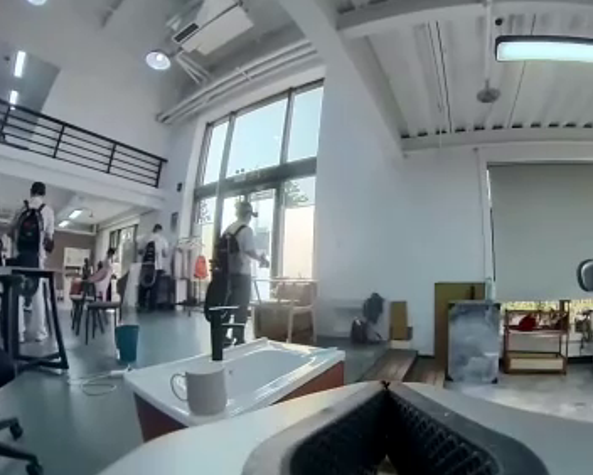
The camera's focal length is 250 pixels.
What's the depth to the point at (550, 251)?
I'd estimate 2110 mm.
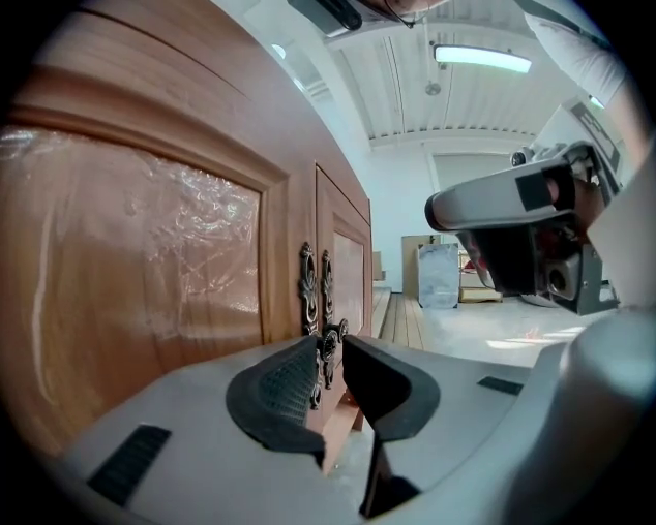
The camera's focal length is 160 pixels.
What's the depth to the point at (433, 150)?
I'd estimate 2231 mm.
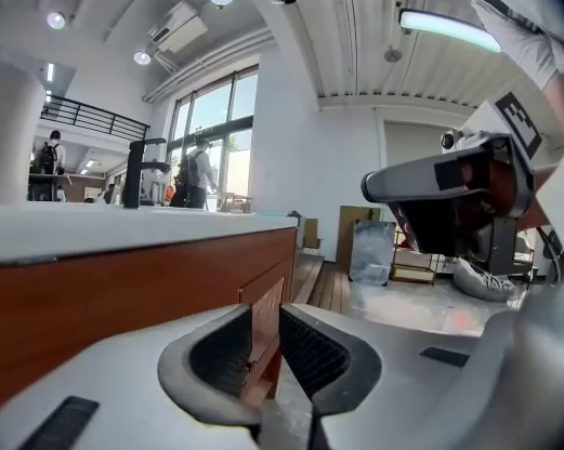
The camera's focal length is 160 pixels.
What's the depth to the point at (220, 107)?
I'd estimate 3792 mm.
